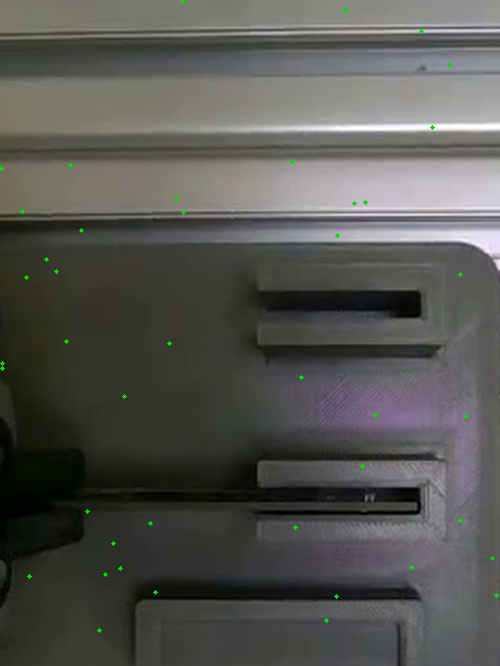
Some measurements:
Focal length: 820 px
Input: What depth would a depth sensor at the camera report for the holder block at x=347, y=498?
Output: Seen from the camera, the holder block at x=347, y=498 lies at a depth of 15.2cm.
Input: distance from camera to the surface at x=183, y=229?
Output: The distance between the lens and the surface at x=183, y=229 is 18.4cm.
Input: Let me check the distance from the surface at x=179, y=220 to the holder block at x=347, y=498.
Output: The distance separating the surface at x=179, y=220 and the holder block at x=347, y=498 is roughly 7.3cm.
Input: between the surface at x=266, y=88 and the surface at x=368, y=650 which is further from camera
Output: From the camera's viewpoint, the farther of the surface at x=266, y=88 and the surface at x=368, y=650 is the surface at x=266, y=88.
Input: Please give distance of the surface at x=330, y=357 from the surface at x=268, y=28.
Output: In the real scene, the surface at x=330, y=357 and the surface at x=268, y=28 are separated by 7.5cm, point to point.
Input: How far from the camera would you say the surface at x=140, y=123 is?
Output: The camera is separated from the surface at x=140, y=123 by 18.8cm.
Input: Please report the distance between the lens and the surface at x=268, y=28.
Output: The z-distance from the camera to the surface at x=268, y=28 is 18.8cm.
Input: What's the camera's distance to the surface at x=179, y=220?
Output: The surface at x=179, y=220 appears at a camera distance of 18.5cm.
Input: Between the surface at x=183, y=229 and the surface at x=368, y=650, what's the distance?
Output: The surface at x=183, y=229 and the surface at x=368, y=650 are 9.8cm apart.
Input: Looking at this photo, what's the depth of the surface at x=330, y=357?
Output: The surface at x=330, y=357 has a depth from the camera of 17.0cm.
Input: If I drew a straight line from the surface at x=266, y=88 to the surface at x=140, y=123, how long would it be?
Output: The direct distance between the surface at x=266, y=88 and the surface at x=140, y=123 works out to 2.9cm.
